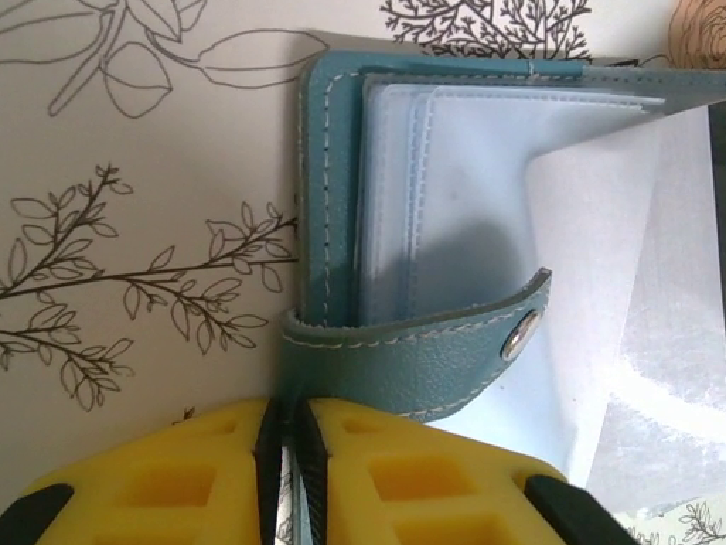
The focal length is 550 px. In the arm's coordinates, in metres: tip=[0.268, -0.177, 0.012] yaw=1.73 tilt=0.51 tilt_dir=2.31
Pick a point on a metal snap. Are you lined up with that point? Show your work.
Metal snap: at (521, 334)
Where the gripper would land: (298, 420)
Error right in the picture ≈ 0.035 m
Error up in the picture ≈ 0.014 m
Picture right, in the arm's axes = (cos(yaw), sin(yaw)) = (cos(1.73), sin(1.73)) = (-0.159, 0.987)
Picture up, in the arm's axes = (-sin(yaw), cos(yaw)) = (-0.987, -0.159)
Move = error right × picture right + error up × picture up = 0.035 × (-0.159, 0.987) + 0.014 × (-0.987, -0.159) = (-0.019, 0.032) m
New position = tip + move = (0.268, -0.177) + (-0.019, 0.032) = (0.249, -0.145) m
Length of the move = √((-0.019)² + 0.032²) = 0.037 m
Lined up (within 0.02 m)? 0.037 ≥ 0.02, so no
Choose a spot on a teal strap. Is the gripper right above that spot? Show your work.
Teal strap: at (425, 353)
Where the gripper would land: (298, 420)
Error right in the picture ≈ 0.016 m
Error up in the picture ≈ 0.014 m
Picture right, in the arm's axes = (cos(yaw), sin(yaw)) = (cos(1.73), sin(1.73)) = (-0.159, 0.987)
Picture up, in the arm's axes = (-sin(yaw), cos(yaw)) = (-0.987, -0.159)
Move = error right × picture right + error up × picture up = 0.016 × (-0.159, 0.987) + 0.014 × (-0.987, -0.159) = (-0.016, 0.014) m
New position = tip + move = (0.268, -0.177) + (-0.016, 0.014) = (0.252, -0.163) m
Length of the move = √((-0.016)² + 0.014²) = 0.021 m
Lined up (within 0.02 m)? 0.021 ≥ 0.02, so no
